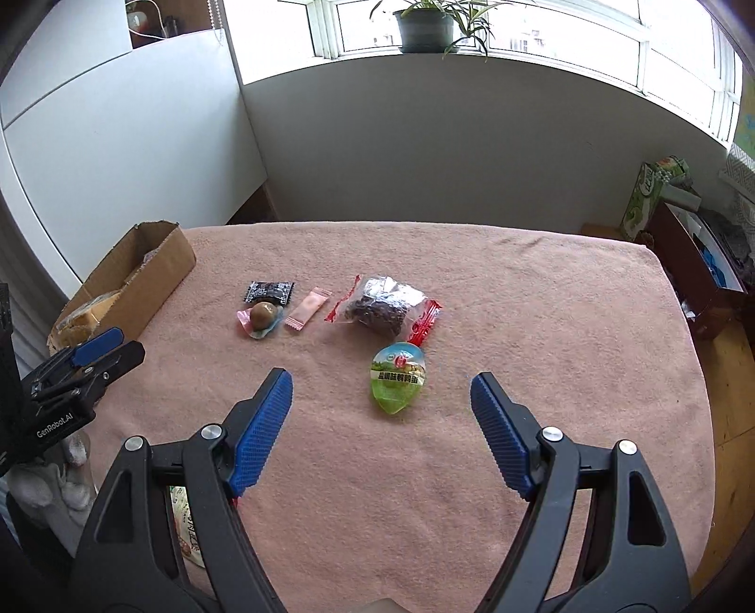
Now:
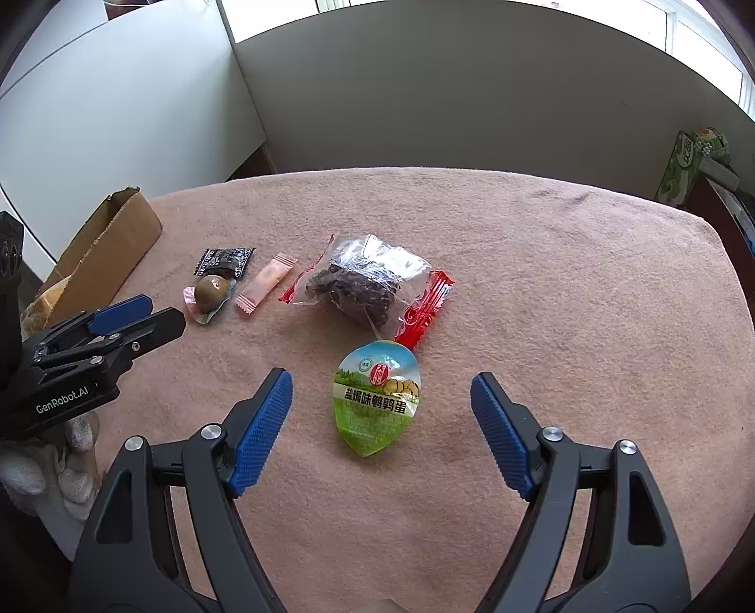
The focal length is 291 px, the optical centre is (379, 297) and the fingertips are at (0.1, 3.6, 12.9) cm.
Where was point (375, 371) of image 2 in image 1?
[397, 360]
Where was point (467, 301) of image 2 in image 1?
[451, 318]
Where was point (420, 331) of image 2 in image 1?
[422, 337]
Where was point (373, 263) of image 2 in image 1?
[392, 295]
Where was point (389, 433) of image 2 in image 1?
[408, 396]
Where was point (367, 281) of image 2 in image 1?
[389, 306]
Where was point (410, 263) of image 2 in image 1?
[414, 295]
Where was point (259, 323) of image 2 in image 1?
[307, 337]
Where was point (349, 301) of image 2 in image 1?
[379, 319]
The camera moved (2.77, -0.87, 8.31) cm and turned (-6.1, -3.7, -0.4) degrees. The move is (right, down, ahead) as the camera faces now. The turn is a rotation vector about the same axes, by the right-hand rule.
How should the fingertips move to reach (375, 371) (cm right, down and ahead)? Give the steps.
In image 1: (397, 360)
Lens distortion: small
Without the rotation = (397, 360) rotated by (6.1, 3.7, 0.4) degrees = (415, 329)
Parallax in y = 329 - 371 = -42 px
Pixels from centre = 329 - 297 = 32 px
Depth = (focal length * move down - pixels from centre * move ahead) / parallax = (291 * (-0.87) - 32 * 8.31) / (-42) = (-253.17 - 265.92) / (-42) = -519.09 / (-42) = 12.4 cm
Right of the camera = (x - centre x) * depth / focal length = (375 - 379) * 12.4 / 291 = -0.2 cm
Down from the camera = (y - centre y) * depth / focal length = (371 - 297) * 12.4 / 291 = 3.2 cm
From the fingertips = (right, down, depth) - fingertips = (-0.2, 3.2, 12.4) - (0.1, 3.6, 12.9) = (-0.3, -0.4, -0.5) cm
Would the fingertips close on that exact spot? yes
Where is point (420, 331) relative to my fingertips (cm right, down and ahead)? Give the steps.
In image 1: (422, 337)
Lens distortion: small
Without the rotation = (422, 337) rotated by (6.1, 3.7, 0.4) degrees = (441, 306)
Parallax in y = 306 - 331 = -25 px
Pixels from centre = 306 - 297 = 9 px
Depth = (focal length * move down - pixels from centre * move ahead) / parallax = (291 * (-0.87) - 9 * 8.31) / (-25) = (-253.17 - 74.79) / (-25) = -327.96 / (-25) = 13.1 cm
Right of the camera = (x - centre x) * depth / focal length = (420 - 379) * 13.1 / 291 = 1.8 cm
Down from the camera = (y - centre y) * depth / focal length = (331 - 297) * 13.1 / 291 = 1.5 cm
From the fingertips = (right, down, depth) - fingertips = (1.8, 1.5, 13.1) - (0.1, 3.6, 12.9) = (1.7, -2.1, 0.2) cm
Would the fingertips close on that exact spot? no
